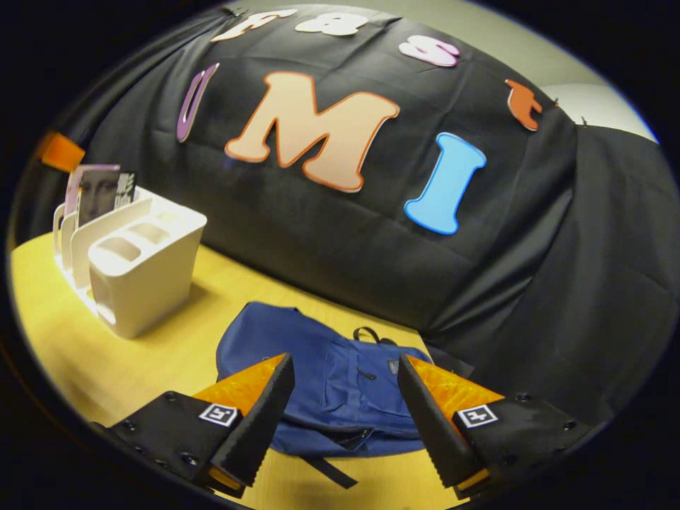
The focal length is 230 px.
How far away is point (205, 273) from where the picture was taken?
493mm

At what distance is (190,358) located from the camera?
280mm

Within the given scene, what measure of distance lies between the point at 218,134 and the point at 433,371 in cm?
67.5

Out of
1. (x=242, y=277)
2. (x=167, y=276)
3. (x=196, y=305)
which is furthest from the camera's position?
(x=242, y=277)

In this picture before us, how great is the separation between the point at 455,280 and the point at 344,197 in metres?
0.391

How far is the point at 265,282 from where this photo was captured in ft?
1.889

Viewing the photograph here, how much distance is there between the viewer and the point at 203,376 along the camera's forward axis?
26.3cm

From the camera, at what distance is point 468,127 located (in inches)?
16.60

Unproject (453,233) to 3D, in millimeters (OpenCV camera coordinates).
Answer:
(285, -63, 517)

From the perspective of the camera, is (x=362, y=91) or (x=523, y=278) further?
(x=523, y=278)

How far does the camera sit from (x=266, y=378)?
0.098 metres

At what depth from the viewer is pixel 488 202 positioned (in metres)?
0.482

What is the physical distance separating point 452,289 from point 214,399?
0.634m

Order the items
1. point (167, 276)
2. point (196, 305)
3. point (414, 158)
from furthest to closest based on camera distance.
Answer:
1. point (414, 158)
2. point (196, 305)
3. point (167, 276)

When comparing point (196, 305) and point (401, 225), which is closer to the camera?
point (196, 305)

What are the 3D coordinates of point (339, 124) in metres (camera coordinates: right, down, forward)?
(-0.005, -0.336, 0.434)

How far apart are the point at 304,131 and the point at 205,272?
0.451 meters

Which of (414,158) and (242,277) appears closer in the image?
(414,158)

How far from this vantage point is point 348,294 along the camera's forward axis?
0.610 m

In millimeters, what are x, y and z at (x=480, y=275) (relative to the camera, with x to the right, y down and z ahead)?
(400, 64, 554)

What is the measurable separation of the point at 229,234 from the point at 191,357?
0.393 meters

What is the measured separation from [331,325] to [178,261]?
0.376 meters

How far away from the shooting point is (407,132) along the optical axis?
1.427 ft
